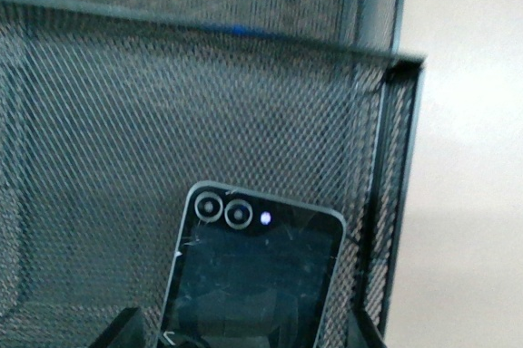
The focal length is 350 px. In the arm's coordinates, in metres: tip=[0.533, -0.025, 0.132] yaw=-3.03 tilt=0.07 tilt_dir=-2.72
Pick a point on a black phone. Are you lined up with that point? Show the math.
Black phone: pixel (250, 290)
Spot straight below the gripper: (248, 318)
Gap right in the picture ≈ 0.001 m
Gap up in the picture ≈ 0.016 m
Picture right, in the arm's axes = (cos(yaw), sin(yaw)) = (cos(-3.03), sin(-3.03)) = (-0.994, -0.111)
Picture up, in the arm's axes = (-sin(yaw), cos(yaw)) = (0.111, -0.994)
Move = gap right × picture right + gap up × picture up = 0.001 × (-0.994, -0.111) + 0.016 × (0.111, -0.994) = (0.001, -0.016) m
Goal = tip + move = (0.533, -0.025) + (0.001, -0.016) = (0.534, -0.041) m
Distance to move = √(0.001² + (-0.016)²) = 0.016 m
Lined up (within 0.02 m)? 0.016 < 0.02, so yes
